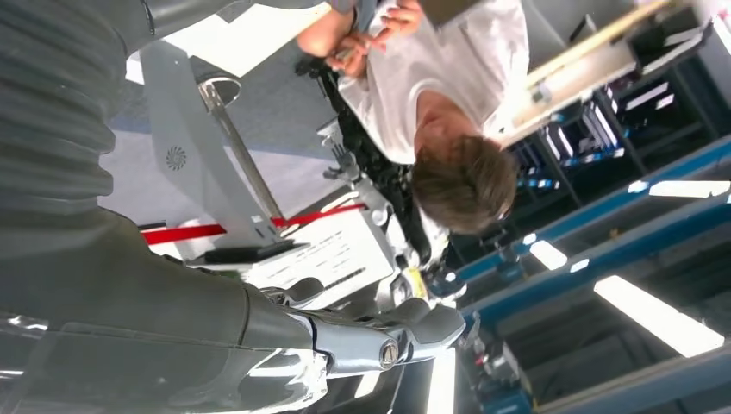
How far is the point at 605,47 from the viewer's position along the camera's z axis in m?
2.456

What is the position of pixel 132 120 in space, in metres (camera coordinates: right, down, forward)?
(-1.191, -0.469, 1.890)

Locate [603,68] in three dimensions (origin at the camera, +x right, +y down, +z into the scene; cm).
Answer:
(160.3, -95.8, 246.2)

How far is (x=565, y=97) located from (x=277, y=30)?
2.532 m

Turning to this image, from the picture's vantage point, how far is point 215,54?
0.561 meters

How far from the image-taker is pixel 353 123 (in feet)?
6.927

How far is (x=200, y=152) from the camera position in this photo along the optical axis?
1.414 meters

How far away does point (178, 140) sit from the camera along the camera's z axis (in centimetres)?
141.3

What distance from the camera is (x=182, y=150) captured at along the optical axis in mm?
1402

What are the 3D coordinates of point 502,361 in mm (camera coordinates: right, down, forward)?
(741, 808, 1988)

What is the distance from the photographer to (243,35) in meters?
0.548

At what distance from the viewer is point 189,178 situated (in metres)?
1.402

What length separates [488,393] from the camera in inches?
79.16
